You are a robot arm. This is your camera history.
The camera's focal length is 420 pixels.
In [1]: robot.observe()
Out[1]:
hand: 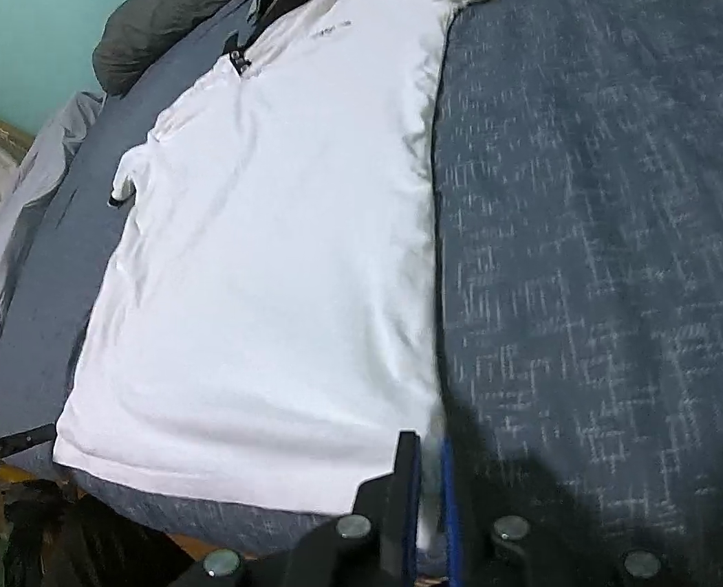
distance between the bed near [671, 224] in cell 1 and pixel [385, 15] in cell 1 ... 0.36m
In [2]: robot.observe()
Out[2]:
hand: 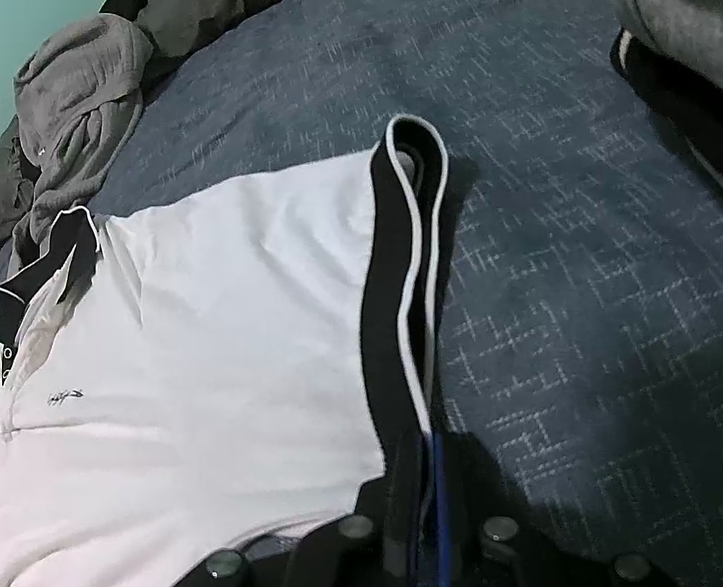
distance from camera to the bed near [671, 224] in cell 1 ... 0.14m
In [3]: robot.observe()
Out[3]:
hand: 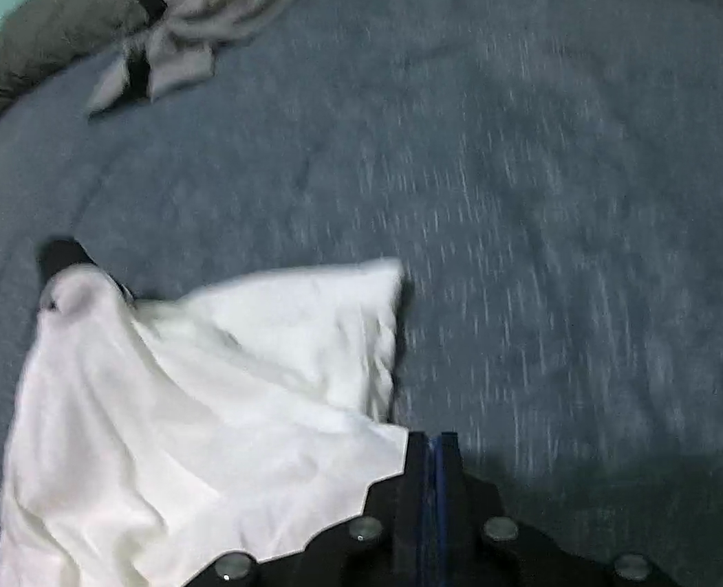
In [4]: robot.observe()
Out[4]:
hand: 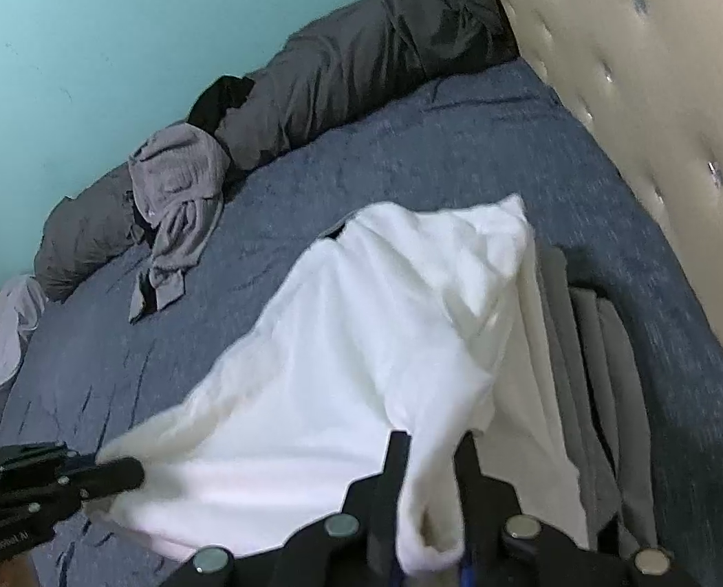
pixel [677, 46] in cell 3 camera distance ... 0.28m
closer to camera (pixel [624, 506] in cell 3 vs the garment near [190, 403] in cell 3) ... pixel [624, 506] in cell 3
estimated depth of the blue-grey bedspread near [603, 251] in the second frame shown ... 0.11m
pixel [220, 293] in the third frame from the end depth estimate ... 0.19m
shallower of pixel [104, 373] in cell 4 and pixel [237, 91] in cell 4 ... pixel [104, 373] in cell 4
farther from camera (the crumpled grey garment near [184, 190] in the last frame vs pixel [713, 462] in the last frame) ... the crumpled grey garment near [184, 190] in the last frame
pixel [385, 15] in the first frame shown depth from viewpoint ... 0.37m
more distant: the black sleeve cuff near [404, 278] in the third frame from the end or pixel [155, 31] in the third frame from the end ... pixel [155, 31] in the third frame from the end
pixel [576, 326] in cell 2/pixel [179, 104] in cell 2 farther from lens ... pixel [179, 104] in cell 2
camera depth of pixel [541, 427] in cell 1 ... 0.13m
